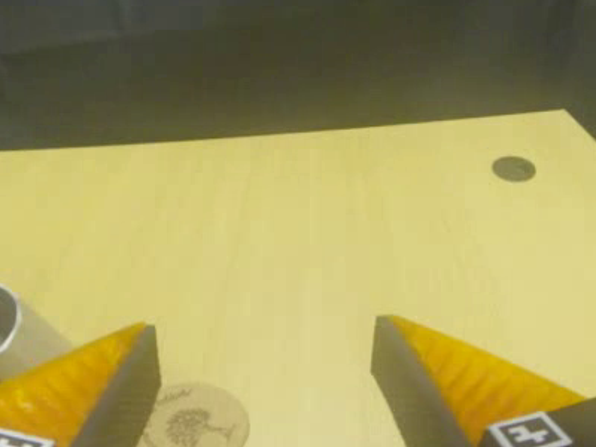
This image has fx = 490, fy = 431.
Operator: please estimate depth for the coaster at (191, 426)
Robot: Approx. 34.7cm
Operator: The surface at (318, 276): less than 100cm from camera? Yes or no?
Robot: Yes
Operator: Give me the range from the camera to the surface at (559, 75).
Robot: Approx. 59.2cm
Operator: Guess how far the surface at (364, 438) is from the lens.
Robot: Approx. 32.4cm
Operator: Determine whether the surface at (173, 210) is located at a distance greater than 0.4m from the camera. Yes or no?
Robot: Yes
